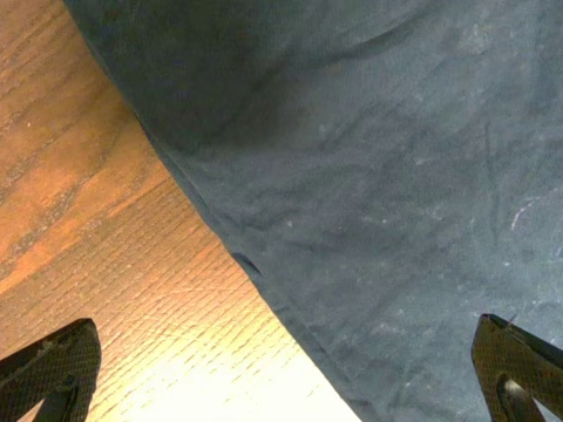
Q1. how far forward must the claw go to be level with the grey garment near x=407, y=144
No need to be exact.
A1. Around 0.13m forward.

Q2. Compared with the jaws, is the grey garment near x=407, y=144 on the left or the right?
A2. Right, judging by the image.

